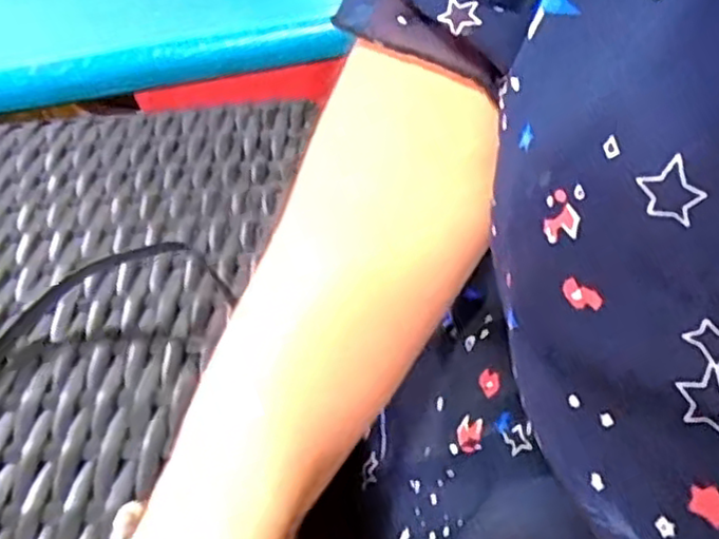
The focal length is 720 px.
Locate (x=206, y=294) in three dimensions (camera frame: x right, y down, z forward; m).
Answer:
(-0.078, 0.011, 0.404)

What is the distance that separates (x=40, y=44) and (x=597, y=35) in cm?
62.0

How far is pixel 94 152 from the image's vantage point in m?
0.49

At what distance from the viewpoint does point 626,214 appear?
0.543 ft

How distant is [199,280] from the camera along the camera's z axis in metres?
0.41

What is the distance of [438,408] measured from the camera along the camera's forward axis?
29.8cm

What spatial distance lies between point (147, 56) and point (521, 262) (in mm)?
518

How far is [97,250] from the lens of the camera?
439 mm

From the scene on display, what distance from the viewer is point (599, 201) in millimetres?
172

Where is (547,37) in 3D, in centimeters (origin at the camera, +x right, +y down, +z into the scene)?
(5.5, -6.8, 19.8)

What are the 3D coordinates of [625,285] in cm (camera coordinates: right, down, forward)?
(6.5, 0.3, 17.1)

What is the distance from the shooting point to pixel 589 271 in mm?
177

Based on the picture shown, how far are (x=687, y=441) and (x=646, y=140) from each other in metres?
0.07

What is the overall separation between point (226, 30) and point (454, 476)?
46.8 centimetres

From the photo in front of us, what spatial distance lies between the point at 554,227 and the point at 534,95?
0.148ft

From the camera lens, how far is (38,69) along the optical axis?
25.37 inches

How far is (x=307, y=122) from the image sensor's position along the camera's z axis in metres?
0.49
